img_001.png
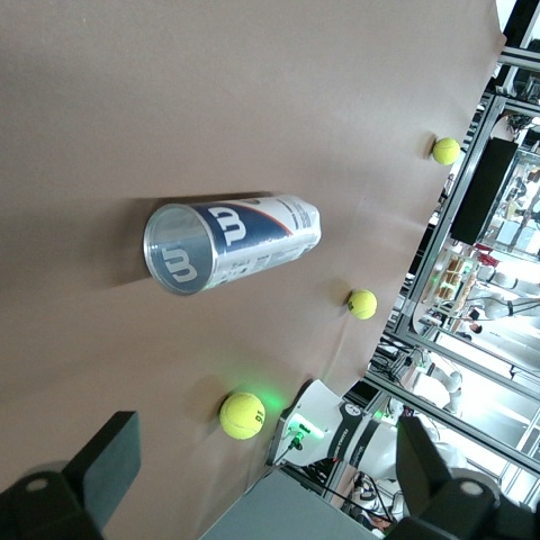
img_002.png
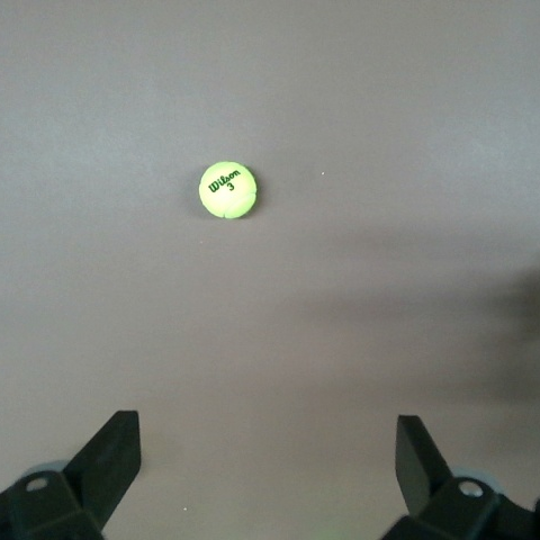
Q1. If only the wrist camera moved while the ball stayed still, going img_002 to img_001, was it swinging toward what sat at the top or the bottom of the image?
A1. the top

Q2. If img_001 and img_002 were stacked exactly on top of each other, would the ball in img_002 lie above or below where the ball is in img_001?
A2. above

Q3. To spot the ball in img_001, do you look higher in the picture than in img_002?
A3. no

